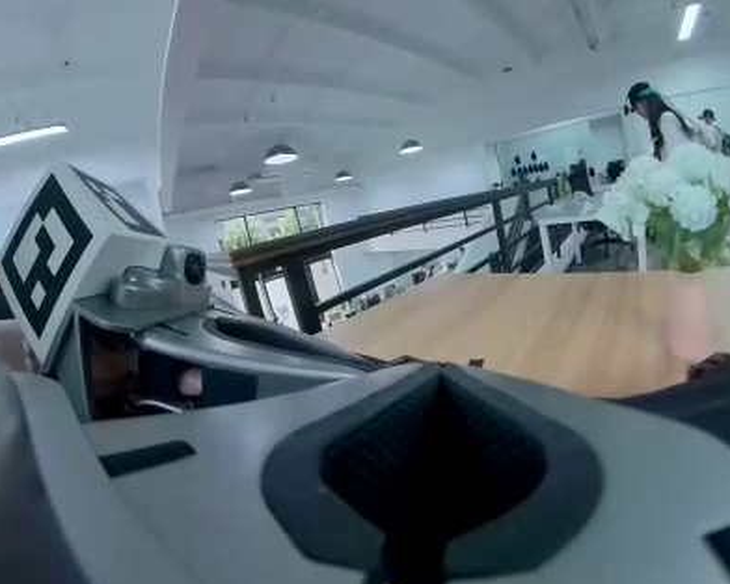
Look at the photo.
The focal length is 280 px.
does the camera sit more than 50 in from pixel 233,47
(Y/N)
Y
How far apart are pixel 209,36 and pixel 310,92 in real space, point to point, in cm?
Pixel 209,36 and pixel 310,92 sit about 192.0 cm from each other.
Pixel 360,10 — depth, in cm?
Looking through the camera, pixel 360,10 is about 245.2 cm away.
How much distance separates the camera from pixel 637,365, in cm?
In camera coordinates, pixel 637,365 has a depth of 27.5 cm.
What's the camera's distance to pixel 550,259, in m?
Measured from the camera, pixel 550,259 is 1.824 m away.
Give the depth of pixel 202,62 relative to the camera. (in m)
Pixel 202,62 sits 2.919 m from the camera.
